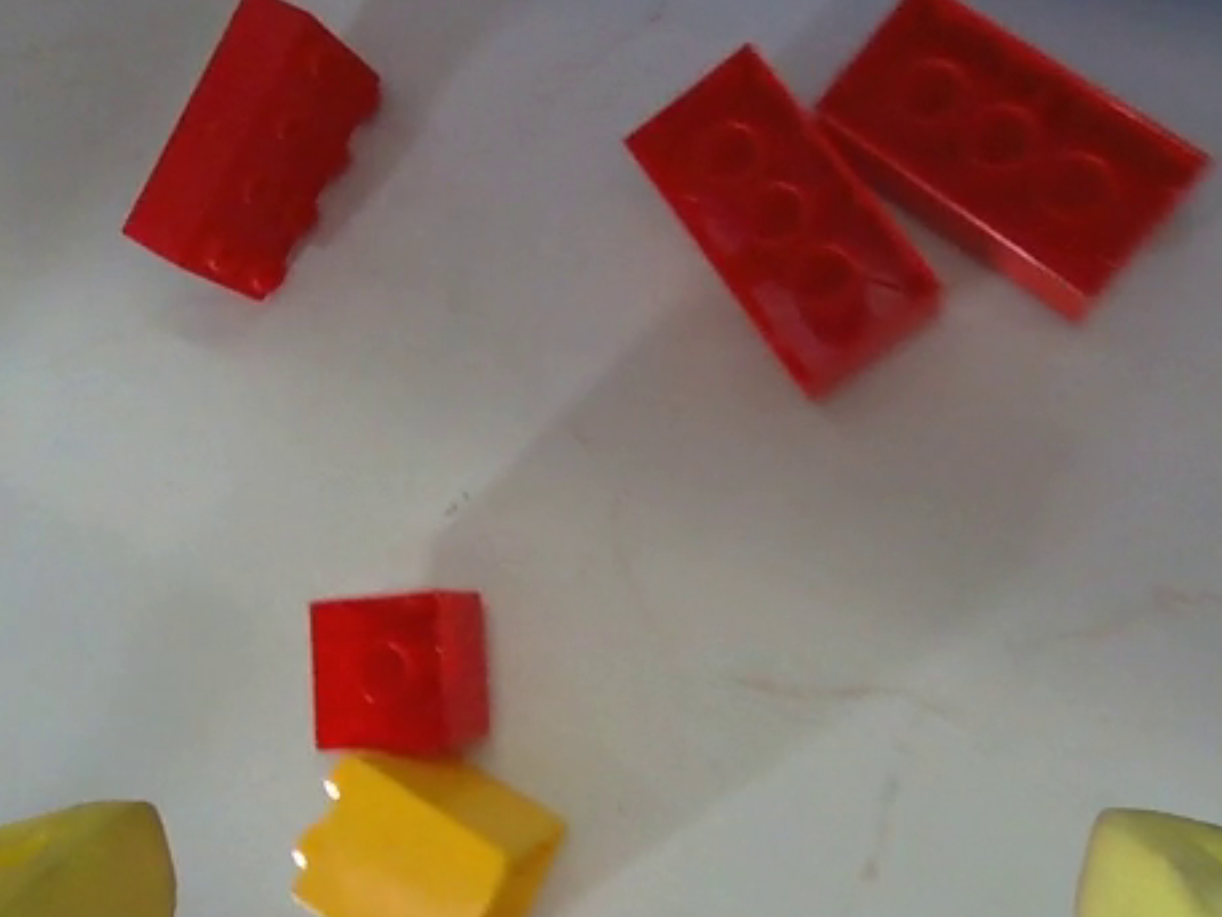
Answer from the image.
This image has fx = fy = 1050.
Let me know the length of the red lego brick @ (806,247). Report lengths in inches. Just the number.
2.5
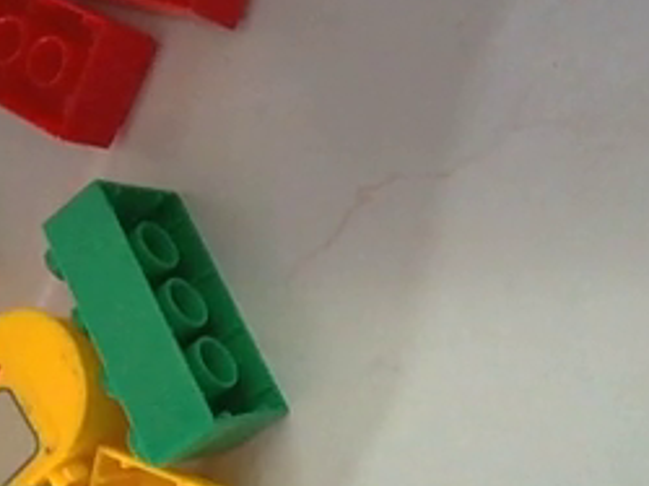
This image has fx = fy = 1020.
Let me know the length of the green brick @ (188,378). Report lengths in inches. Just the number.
2.6
